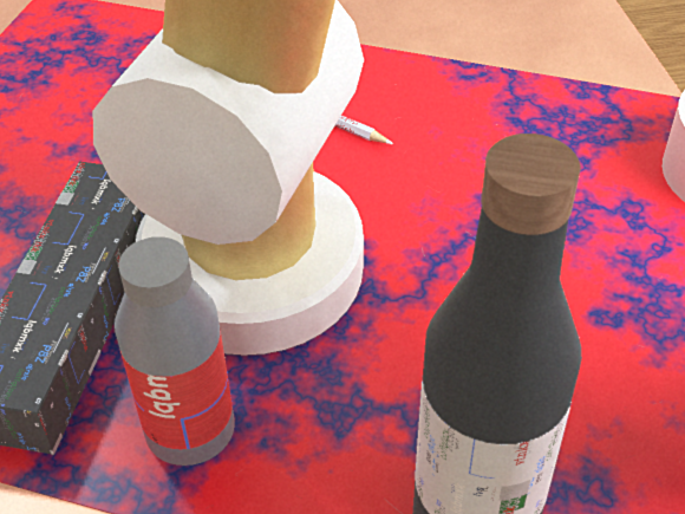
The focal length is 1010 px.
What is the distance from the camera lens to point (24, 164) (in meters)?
0.672

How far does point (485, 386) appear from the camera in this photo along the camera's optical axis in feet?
1.201

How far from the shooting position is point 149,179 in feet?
1.613

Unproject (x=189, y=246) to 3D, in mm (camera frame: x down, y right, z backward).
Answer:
(-6, -84, -555)

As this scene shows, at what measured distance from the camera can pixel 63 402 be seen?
521 millimetres

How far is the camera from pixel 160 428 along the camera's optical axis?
49.2 centimetres

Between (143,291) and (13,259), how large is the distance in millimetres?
217

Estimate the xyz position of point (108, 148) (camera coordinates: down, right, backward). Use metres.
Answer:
(-0.052, -0.113, -0.487)

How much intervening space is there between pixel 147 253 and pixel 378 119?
0.297 meters

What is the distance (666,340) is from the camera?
56.4cm

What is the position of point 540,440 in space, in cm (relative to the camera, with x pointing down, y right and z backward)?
(7.0, 7.6, -38.9)

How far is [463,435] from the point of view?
38.9 cm

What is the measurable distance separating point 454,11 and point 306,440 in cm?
40.8

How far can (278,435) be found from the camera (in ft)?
1.723

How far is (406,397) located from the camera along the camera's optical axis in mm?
540
